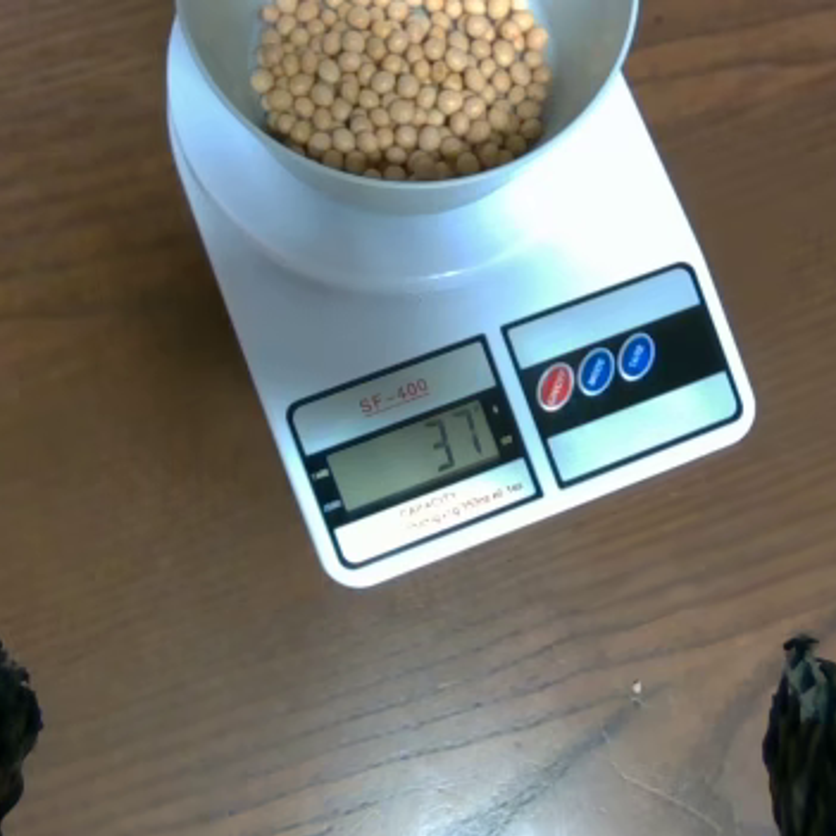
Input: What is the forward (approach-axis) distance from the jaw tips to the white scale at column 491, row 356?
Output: 16.7 cm
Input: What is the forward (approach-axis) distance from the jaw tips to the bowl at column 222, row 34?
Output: 16.9 cm
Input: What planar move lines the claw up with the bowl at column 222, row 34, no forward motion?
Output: Left: 5.1 cm, then up: 7.7 cm
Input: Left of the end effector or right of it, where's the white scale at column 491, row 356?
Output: Right
